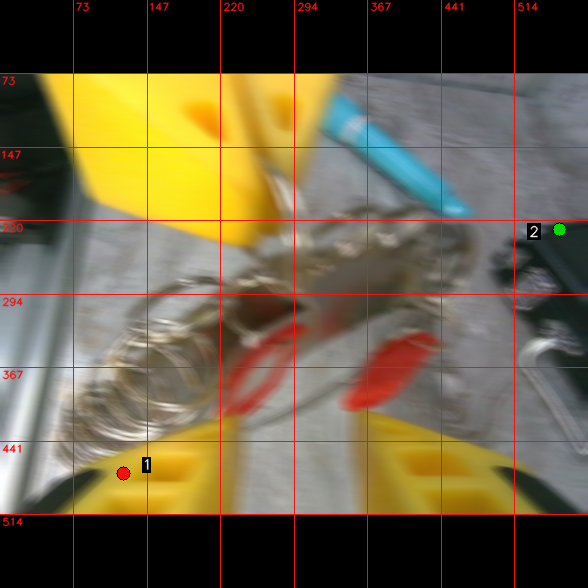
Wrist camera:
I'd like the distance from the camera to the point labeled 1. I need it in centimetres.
6.4
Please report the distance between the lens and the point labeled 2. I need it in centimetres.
33.6
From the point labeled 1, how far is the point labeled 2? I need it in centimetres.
40.2
